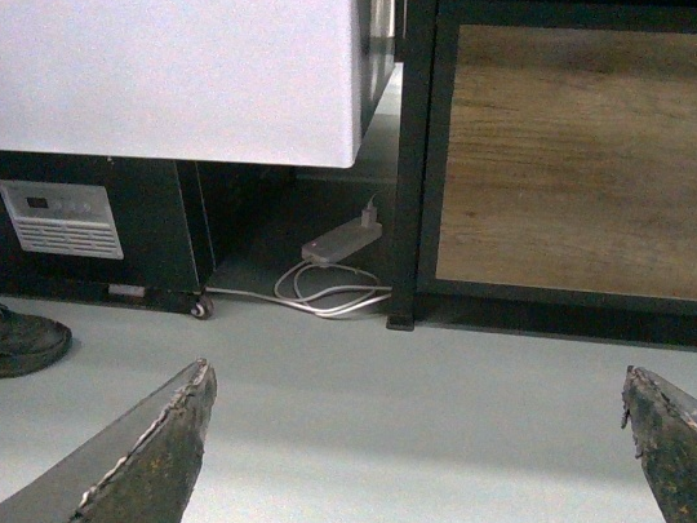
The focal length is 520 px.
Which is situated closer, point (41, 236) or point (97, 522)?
point (97, 522)

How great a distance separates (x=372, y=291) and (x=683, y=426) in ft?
3.123

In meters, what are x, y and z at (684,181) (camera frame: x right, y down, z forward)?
(0.503, -0.120, 0.743)

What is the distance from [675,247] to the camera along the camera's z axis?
2.616 feet

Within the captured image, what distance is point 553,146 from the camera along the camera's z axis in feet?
2.424

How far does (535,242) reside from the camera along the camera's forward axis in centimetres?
82.9

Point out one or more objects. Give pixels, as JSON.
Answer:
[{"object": "dark shoe", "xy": [7, 336]}]

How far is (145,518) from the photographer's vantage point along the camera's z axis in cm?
7.6

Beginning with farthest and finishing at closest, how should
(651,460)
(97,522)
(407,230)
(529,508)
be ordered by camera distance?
1. (407,230)
2. (529,508)
3. (651,460)
4. (97,522)

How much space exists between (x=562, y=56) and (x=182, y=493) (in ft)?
2.458

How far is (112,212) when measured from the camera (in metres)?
0.948

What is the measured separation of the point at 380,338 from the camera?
94.0 centimetres

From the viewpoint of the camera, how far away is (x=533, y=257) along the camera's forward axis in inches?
33.29

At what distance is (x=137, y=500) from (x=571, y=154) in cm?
78.1

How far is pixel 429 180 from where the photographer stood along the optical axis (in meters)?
0.798

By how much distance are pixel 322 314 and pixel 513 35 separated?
0.577m

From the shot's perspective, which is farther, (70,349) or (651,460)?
(70,349)

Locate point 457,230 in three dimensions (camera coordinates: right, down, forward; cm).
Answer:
(18.1, -5.1, 84.4)
